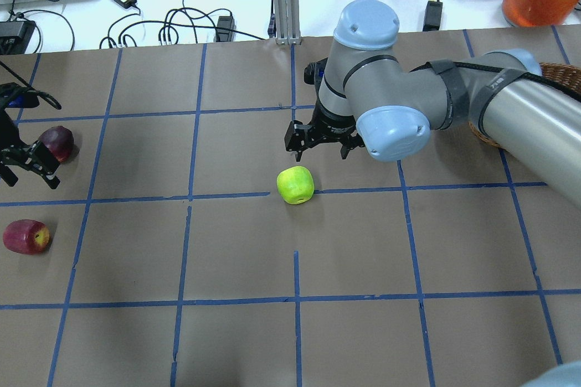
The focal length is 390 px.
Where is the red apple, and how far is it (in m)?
(24, 236), 0.800 m
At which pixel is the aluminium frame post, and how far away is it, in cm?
(286, 12), 97.5 cm
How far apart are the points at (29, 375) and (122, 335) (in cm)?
18.6
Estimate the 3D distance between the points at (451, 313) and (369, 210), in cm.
26.3
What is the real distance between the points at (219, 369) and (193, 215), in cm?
32.8
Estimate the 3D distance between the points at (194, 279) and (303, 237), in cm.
24.7
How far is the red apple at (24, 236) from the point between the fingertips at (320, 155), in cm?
63.1
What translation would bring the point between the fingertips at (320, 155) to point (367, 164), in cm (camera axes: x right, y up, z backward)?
12.2, -0.6, -14.3
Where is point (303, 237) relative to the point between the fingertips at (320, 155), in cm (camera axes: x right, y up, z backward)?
-3.0, -16.9, -7.9
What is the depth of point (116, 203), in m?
0.901
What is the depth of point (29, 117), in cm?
101.7
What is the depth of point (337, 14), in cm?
121.8
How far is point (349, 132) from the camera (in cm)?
63.7
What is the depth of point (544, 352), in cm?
72.0
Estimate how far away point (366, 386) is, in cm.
71.3
